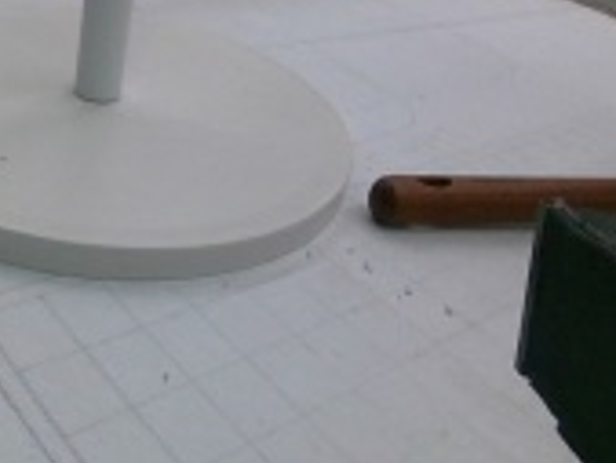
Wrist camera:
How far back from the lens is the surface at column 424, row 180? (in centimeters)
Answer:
31.0 centimeters
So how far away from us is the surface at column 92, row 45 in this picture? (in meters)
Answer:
0.295 meters
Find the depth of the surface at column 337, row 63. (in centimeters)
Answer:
44.6 centimeters
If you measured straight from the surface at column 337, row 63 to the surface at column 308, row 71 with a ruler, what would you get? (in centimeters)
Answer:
2.8 centimeters
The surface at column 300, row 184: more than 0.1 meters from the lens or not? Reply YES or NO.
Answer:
YES
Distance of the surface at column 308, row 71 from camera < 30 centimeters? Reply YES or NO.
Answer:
NO
